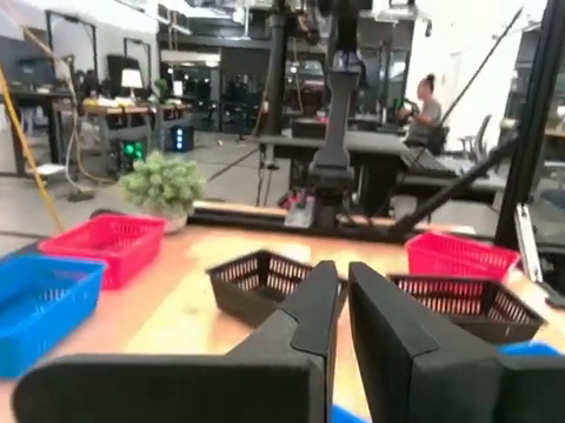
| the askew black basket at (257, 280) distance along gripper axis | 0.383 metres |
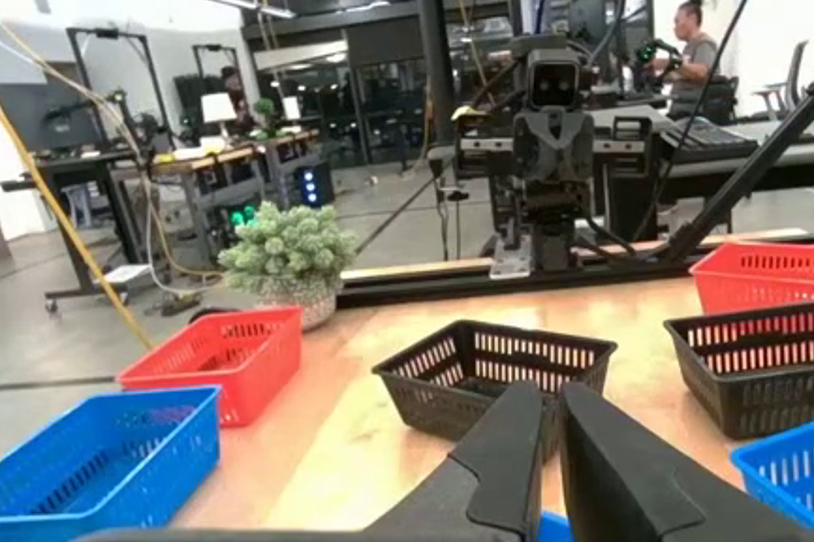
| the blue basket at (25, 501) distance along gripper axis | 0.234 metres |
